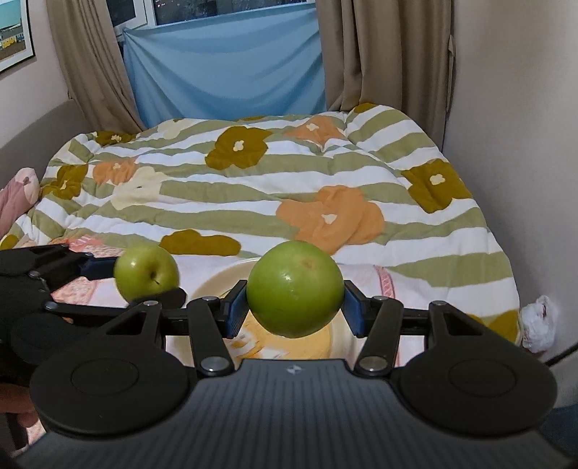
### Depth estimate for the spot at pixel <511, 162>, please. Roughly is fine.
~67cm

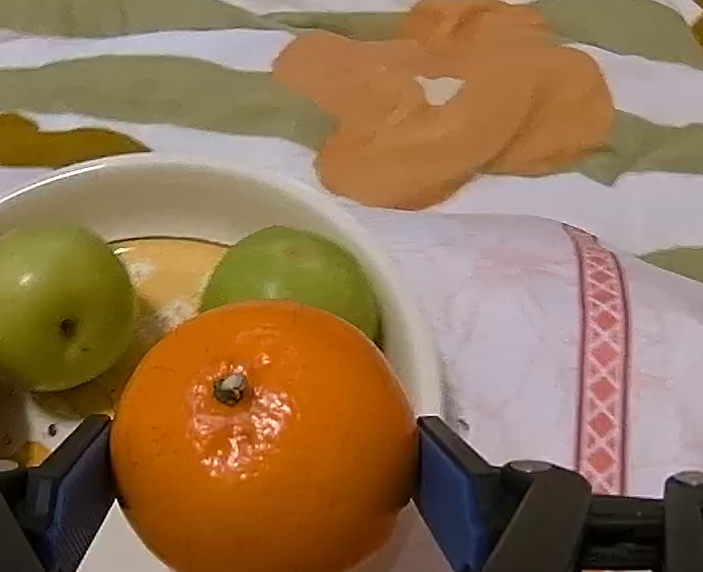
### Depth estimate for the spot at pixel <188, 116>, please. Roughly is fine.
~58cm

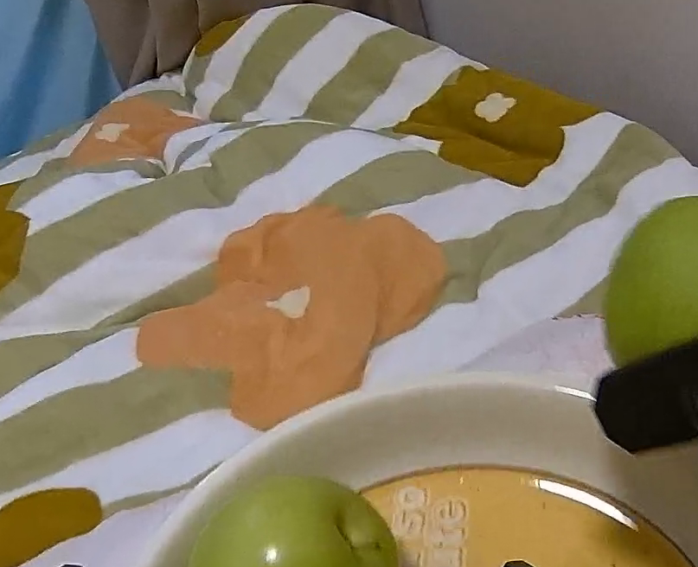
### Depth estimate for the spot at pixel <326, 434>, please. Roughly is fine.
~19cm

